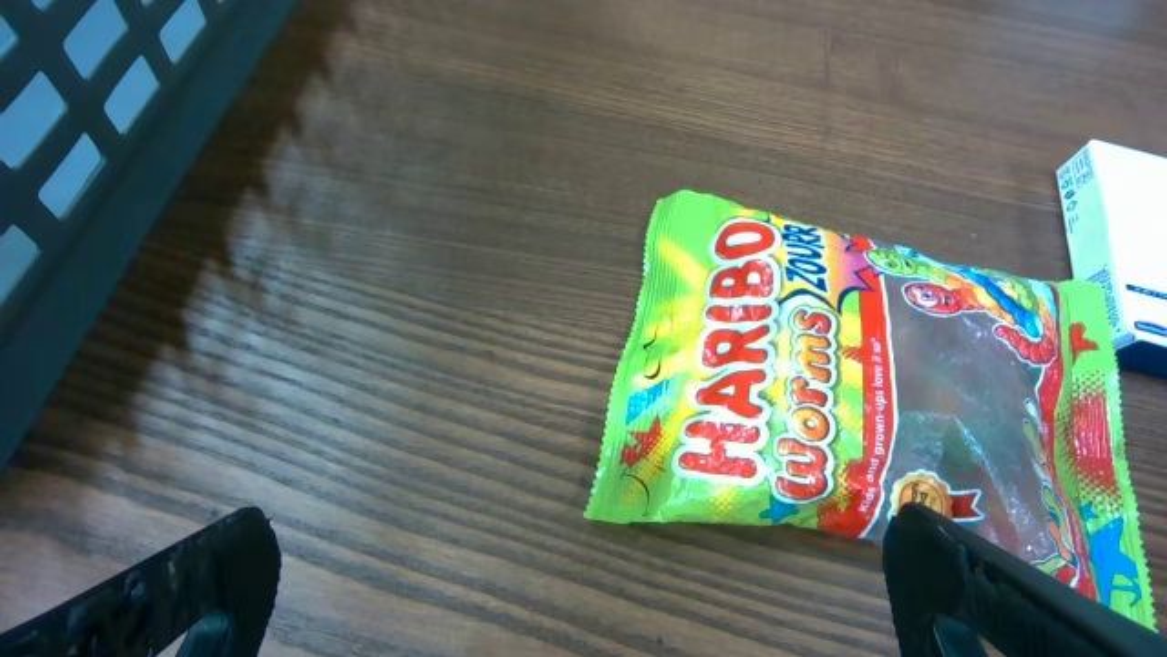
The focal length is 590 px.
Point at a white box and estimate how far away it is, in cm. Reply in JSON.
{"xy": [1113, 179], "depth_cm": 25.8}
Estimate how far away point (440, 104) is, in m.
0.28
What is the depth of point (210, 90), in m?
0.24
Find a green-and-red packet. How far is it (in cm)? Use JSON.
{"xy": [857, 376], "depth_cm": 18.4}
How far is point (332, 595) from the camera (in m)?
0.18
